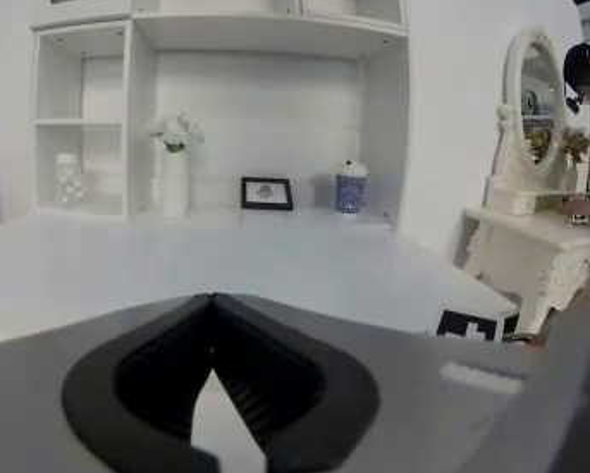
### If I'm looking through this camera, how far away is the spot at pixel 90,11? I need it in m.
Around 0.313m.

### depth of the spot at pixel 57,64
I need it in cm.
Around 39.9cm.

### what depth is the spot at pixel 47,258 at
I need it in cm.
Around 32.9cm.

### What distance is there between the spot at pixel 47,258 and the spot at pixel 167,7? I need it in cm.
Around 80.4cm.

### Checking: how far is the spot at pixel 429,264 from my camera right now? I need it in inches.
Around 21.6in.

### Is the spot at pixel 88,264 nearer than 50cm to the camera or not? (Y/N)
Y.

